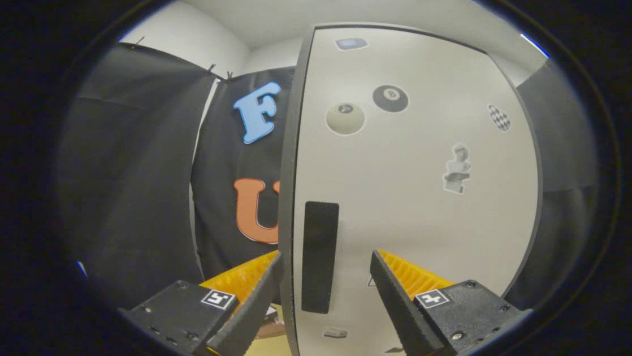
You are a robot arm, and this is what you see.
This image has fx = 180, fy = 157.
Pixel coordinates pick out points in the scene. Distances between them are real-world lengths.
Input: how far away is the spot at (x=243, y=67) from the spot at (x=190, y=262)
No need to be exact.
Output: 228 cm
Input: Which is more close to camera, the spot at (x=190, y=262) or the spot at (x=257, y=54)?
Output: the spot at (x=190, y=262)
Input: As seen in the photo, which lies farther from the camera: the spot at (x=243, y=67) or the spot at (x=233, y=161)?
Output: the spot at (x=243, y=67)
Input: distance from camera to the spot at (x=206, y=270)? No need to be exact.
Output: 88 cm
